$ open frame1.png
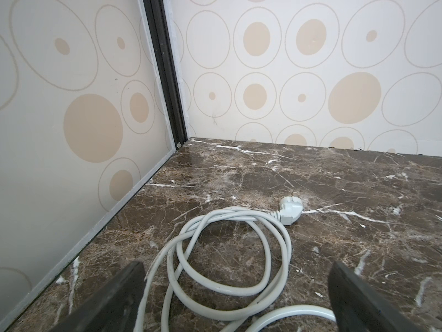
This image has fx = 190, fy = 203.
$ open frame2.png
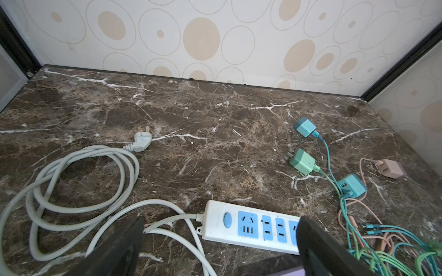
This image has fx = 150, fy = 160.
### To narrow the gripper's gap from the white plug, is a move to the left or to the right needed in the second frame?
Left.

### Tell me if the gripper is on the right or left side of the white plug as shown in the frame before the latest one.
Left.

